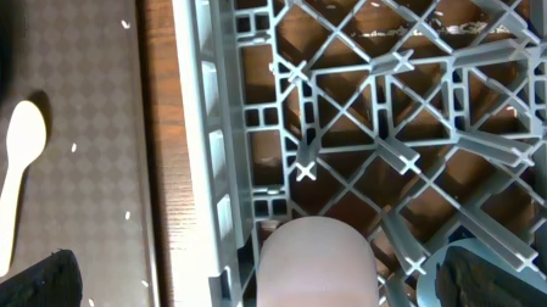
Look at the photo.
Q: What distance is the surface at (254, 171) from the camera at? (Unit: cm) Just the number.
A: 30.1
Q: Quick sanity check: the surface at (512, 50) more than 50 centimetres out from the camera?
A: no
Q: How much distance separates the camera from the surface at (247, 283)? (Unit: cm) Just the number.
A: 28.5
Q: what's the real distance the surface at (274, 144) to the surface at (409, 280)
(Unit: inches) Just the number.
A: 5.6
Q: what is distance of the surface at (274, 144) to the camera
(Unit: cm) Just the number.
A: 29.5
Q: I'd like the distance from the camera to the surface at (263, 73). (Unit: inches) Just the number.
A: 11.3
